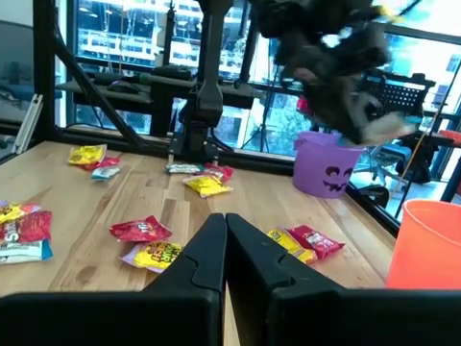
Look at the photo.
As seen in the picture, which way should the gripper move horizontally to make room between itself and the yellow crinkled foil-like candy packet at <152, 255>?
Options: right | left
Answer: right
Name the horizontal direction in the image that the red packet at <146, 230> should be moved to align with the gripper.
Options: right | left
Answer: right
